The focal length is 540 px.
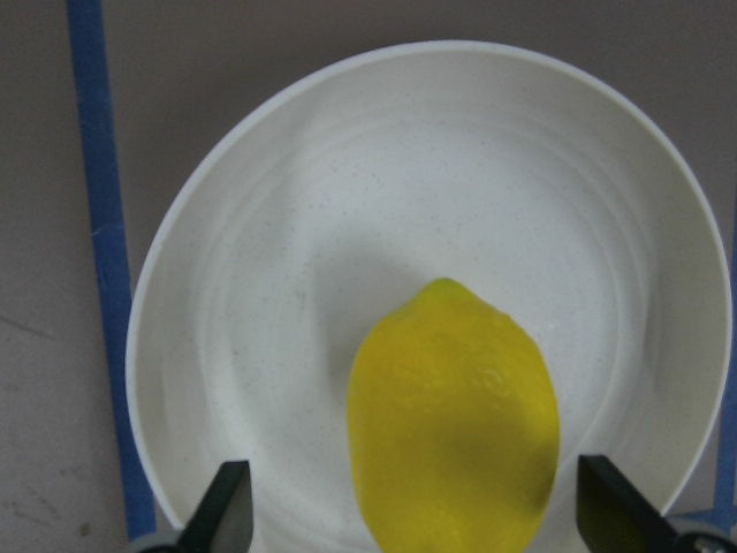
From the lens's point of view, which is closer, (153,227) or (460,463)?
(460,463)

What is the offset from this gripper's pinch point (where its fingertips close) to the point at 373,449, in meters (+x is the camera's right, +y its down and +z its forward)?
(-0.011, -0.011, -0.016)

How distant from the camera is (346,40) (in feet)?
0.566

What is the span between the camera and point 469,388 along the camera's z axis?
0.135 m

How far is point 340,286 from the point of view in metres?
0.183

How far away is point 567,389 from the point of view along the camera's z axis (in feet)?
0.672

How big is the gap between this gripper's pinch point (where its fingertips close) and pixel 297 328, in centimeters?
5.9

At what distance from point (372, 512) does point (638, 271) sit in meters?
0.127

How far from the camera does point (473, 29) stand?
178 millimetres

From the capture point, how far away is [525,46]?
18.2 cm

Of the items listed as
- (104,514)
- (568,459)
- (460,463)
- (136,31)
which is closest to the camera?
(460,463)

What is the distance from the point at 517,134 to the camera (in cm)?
17.9

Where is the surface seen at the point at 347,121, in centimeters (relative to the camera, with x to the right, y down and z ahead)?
(-0.7, -4.8, 16.6)

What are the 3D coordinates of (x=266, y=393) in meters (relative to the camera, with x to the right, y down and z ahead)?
(-0.036, 0.040, 0.184)

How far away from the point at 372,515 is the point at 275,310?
0.071m

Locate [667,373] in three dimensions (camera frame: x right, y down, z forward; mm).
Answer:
(111, 36, 200)

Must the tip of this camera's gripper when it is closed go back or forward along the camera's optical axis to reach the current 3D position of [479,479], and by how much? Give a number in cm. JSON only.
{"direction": "back", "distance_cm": 2.5}

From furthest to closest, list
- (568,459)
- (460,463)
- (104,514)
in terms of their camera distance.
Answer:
(568,459) > (104,514) > (460,463)

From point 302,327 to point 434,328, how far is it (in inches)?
2.23

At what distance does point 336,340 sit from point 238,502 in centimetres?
6.6

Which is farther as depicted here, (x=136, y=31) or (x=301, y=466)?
(x=301, y=466)

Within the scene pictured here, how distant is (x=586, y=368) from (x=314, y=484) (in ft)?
0.362

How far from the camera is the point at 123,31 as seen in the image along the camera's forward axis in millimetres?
162

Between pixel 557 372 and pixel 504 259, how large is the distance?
50 mm

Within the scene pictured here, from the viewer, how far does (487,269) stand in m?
0.191

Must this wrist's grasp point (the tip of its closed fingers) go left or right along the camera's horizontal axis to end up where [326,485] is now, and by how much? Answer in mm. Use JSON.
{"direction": "left", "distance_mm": 28}
